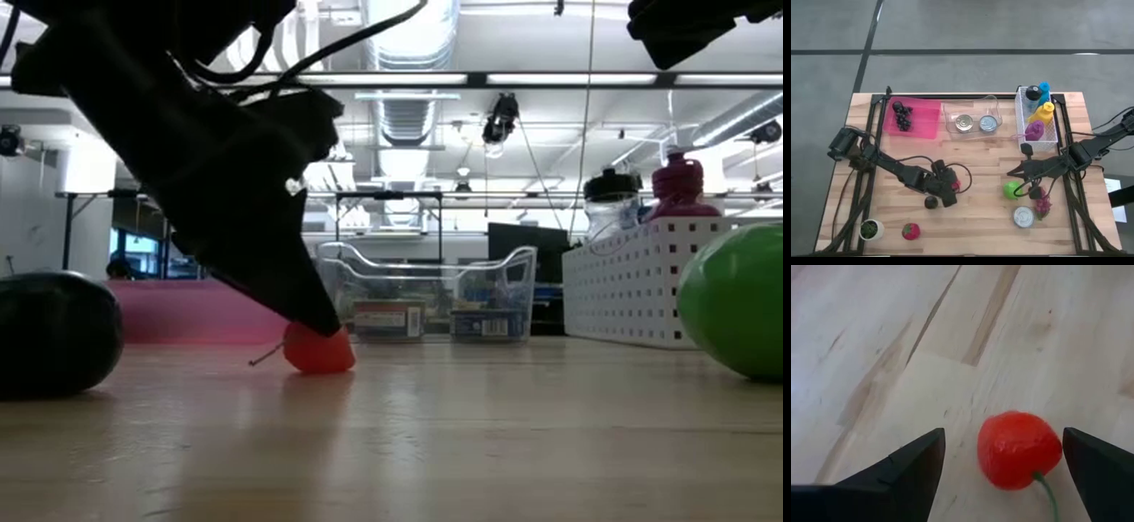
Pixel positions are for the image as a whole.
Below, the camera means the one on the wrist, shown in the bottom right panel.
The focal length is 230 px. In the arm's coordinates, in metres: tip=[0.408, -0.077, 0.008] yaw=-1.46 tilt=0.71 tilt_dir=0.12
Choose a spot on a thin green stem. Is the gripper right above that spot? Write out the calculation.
Thin green stem: pixel (1047, 489)
Spot straight below the gripper: (1006, 435)
Gap right in the picture ≈ 0.022 m
Gap up in the picture ≈ -0.025 m
Picture right, in the arm's axes = (cos(yaw), sin(yaw)) = (cos(-1.46), sin(-1.46)) = (0.111, -0.994)
Picture up, in the arm's axes = (-sin(yaw), cos(yaw)) = (0.994, 0.111)
Move = gap right × picture right + gap up × picture up = 0.022 × (0.111, -0.994) + (-0.025) × (0.994, 0.111) = (-0.022, -0.025) m
New position = tip + move = (0.408, -0.077) + (-0.022, -0.025) = (0.386, -0.102) m
Distance to move = √((-0.022)² + (-0.025)²) = 0.033 m
Lined up (within 0.02 m)? 0.033 ≥ 0.02, so no
